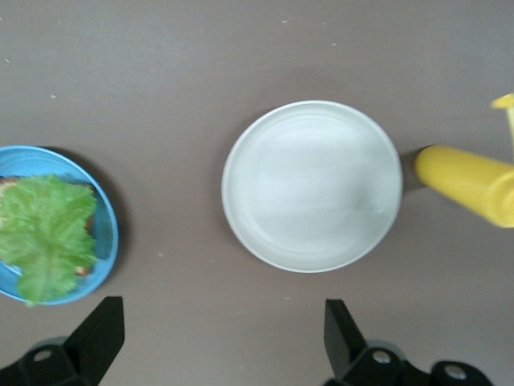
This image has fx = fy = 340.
The gap from the gripper tips to the blue plate @ (12,161) is around 14 inches.
Moving straight along its axis, the tool tip reaches the level of the lettuce @ (44,239) after 9 inches.
